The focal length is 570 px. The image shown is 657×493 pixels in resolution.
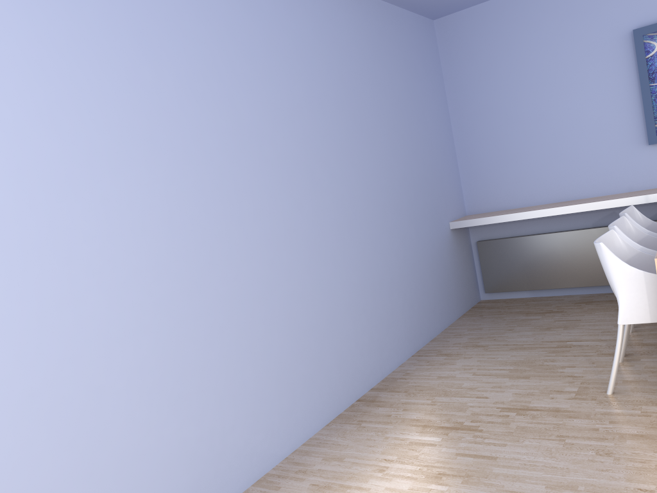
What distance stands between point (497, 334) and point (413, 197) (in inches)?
48.9

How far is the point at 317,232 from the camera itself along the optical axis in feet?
11.1

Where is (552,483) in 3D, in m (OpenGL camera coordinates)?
(0.89, -0.94, -2.26)

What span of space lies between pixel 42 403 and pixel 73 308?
13.3 inches

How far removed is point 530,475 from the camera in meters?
2.34

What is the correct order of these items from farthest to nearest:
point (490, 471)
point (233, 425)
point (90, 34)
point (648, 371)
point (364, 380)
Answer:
point (364, 380)
point (648, 371)
point (233, 425)
point (490, 471)
point (90, 34)

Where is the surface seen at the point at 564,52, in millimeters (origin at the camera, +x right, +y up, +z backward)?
(1978, 1628, -4774)

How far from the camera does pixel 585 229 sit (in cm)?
486

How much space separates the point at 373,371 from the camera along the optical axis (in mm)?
3752

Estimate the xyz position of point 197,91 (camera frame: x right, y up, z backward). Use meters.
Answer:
(-0.62, 0.74, -2.70)

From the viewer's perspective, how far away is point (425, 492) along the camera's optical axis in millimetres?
2371

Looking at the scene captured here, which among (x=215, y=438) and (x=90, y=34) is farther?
(x=215, y=438)

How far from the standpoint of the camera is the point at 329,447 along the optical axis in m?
2.96

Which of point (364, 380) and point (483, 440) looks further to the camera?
point (364, 380)

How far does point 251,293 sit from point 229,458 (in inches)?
30.6

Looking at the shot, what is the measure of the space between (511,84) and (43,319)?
4.37 m

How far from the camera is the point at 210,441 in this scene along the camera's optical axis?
2.54 meters

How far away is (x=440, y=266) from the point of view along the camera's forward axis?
15.9ft

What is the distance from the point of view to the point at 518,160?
5.13 meters

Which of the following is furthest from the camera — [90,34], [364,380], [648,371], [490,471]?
[364,380]

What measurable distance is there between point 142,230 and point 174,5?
42.9 inches

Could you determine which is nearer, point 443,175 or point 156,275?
point 156,275

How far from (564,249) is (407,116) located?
5.99 ft
